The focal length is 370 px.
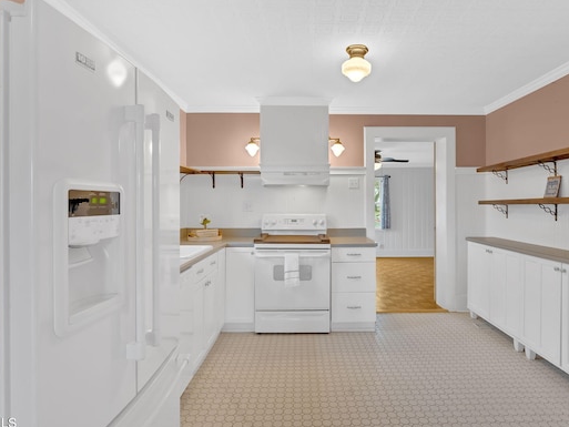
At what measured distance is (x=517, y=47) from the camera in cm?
257

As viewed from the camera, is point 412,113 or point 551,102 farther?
point 412,113

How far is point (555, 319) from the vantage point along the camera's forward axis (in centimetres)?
247

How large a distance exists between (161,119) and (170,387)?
0.97m

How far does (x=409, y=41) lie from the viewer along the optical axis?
8.26 ft

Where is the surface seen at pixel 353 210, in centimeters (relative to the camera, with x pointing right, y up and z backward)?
(82, 4, -431)

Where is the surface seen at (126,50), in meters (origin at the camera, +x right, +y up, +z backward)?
(-1.16, 1.22, -2.84)

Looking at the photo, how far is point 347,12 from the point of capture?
2175mm

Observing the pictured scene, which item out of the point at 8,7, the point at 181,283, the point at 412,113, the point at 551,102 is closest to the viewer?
the point at 8,7

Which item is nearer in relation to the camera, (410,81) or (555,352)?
(555,352)

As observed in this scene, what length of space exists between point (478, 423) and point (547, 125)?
264 cm

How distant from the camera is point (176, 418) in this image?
150 centimetres

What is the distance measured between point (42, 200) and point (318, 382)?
230 centimetres

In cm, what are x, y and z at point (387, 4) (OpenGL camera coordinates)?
(60, 120, -207)

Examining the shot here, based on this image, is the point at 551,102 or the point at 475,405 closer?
the point at 475,405

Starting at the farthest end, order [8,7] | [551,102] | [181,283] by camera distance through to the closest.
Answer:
1. [551,102]
2. [181,283]
3. [8,7]

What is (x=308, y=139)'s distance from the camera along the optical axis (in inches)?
150

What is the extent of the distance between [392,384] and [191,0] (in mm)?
2735

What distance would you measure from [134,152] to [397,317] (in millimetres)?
3611

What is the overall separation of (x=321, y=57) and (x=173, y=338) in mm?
2275

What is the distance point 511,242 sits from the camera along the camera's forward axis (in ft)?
11.5

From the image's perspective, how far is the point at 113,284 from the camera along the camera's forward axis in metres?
1.09

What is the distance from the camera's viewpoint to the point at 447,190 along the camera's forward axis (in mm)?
4210
